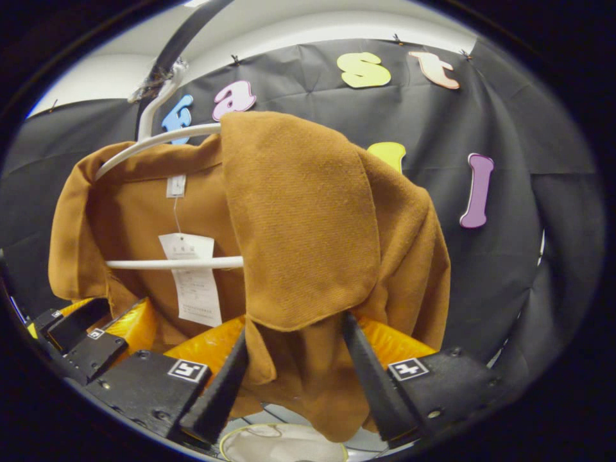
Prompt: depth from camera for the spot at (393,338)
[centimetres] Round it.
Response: 9 cm

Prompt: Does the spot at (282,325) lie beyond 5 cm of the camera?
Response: yes

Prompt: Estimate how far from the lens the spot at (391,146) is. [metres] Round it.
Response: 0.54 m

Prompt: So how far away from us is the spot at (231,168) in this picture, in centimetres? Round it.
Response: 8 cm

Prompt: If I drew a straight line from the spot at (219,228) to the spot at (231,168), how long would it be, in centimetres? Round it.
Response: 7 cm

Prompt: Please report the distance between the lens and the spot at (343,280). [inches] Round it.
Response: 4 in

